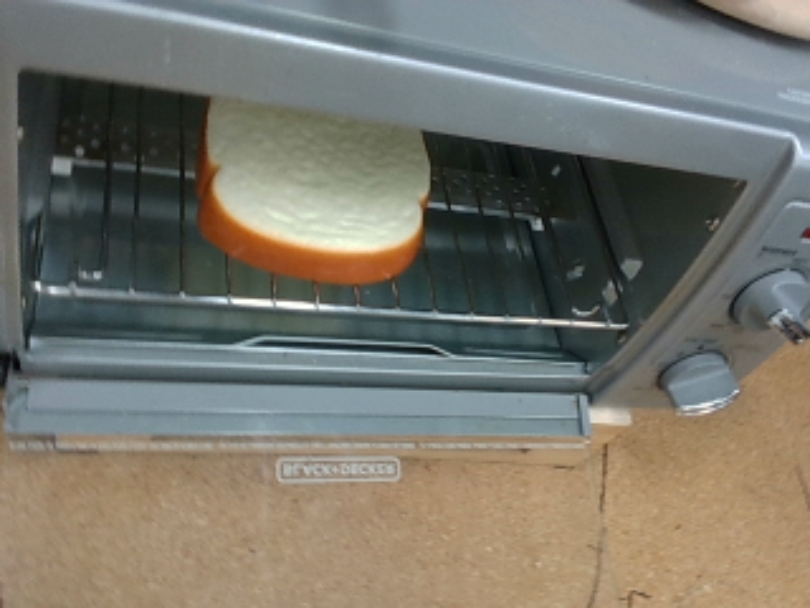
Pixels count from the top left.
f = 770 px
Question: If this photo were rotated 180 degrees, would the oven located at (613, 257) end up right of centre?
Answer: No

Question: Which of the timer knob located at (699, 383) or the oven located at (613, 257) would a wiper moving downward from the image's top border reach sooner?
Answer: The oven

